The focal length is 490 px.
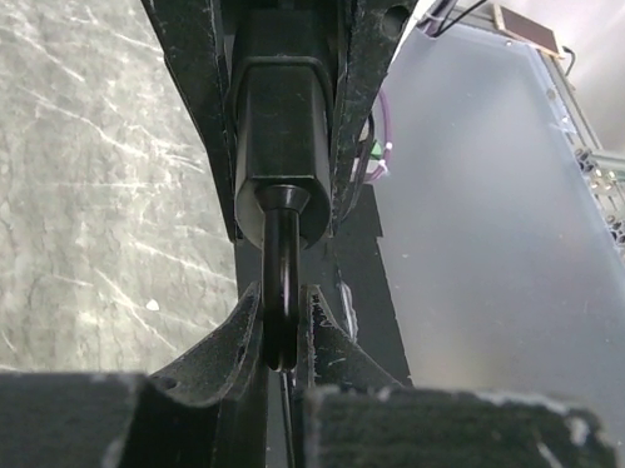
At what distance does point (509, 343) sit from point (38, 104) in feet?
1.720

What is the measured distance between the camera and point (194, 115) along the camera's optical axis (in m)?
0.139

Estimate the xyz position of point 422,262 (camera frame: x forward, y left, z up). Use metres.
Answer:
(0.527, -0.118, -0.030)

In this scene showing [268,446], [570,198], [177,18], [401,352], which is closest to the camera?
[268,446]

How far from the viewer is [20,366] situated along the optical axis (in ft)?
1.134

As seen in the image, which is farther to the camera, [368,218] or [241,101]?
[368,218]

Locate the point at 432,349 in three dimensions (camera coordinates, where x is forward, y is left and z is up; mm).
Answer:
(479, -118, -113)

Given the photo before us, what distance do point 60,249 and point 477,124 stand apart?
550 mm

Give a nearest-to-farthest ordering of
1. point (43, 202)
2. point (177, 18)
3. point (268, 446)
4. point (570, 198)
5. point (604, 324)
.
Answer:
point (268, 446), point (177, 18), point (43, 202), point (604, 324), point (570, 198)

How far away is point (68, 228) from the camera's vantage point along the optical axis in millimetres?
405

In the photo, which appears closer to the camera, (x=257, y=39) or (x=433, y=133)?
(x=257, y=39)

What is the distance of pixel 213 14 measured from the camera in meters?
0.124

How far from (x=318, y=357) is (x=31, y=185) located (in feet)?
1.330

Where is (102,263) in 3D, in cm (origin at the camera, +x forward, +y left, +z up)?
(40.2, 17.4, -2.4)

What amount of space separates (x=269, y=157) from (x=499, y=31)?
85.2cm

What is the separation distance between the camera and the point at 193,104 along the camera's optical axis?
0.448 ft

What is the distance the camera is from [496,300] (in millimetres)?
542

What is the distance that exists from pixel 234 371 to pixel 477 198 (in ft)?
1.894

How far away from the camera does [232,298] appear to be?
43.1 cm

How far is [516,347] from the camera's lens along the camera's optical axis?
0.520 m

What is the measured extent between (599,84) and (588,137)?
436 millimetres

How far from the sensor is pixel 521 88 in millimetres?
782

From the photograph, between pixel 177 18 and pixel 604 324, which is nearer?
pixel 177 18
